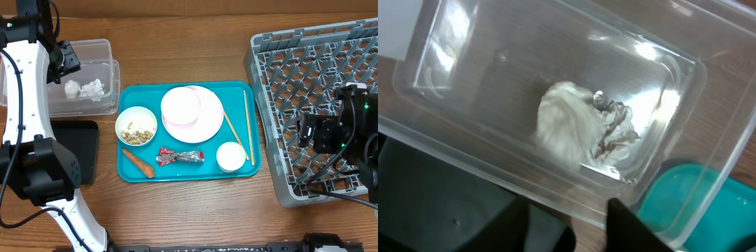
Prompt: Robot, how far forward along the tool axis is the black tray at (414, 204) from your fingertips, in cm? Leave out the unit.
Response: 14.5

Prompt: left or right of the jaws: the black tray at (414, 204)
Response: left

